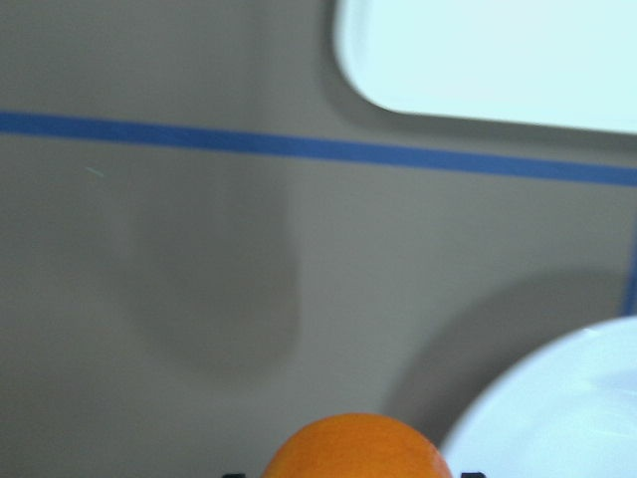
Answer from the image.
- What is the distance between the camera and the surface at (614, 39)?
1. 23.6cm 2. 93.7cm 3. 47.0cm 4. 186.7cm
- 1
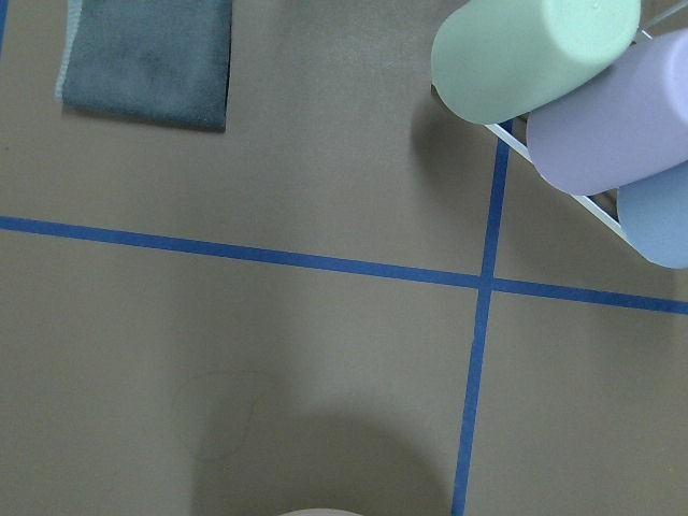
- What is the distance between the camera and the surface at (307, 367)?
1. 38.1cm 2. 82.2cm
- 1
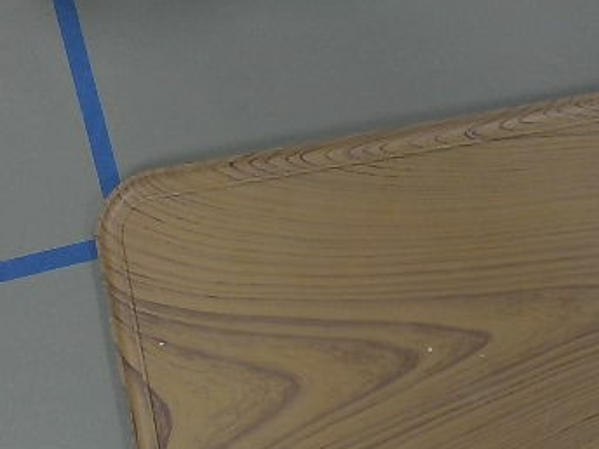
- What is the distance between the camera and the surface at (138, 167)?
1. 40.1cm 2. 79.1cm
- 1
